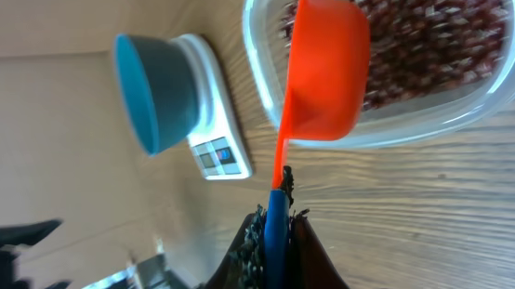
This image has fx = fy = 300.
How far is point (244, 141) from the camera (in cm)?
41.2
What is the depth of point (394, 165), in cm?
23.0
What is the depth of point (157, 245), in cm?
112.5
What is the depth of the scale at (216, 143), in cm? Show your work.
Physical size ~ 21.4 cm
Opposite edges: (182, 35), (227, 179)
Size in pixels = sqrt((227 - 182)**2 + (179 - 35)**2) = 151 px
Distance = focal length * physical size / size in pixels = 300 * 21.4 / 151 = 42.5 cm
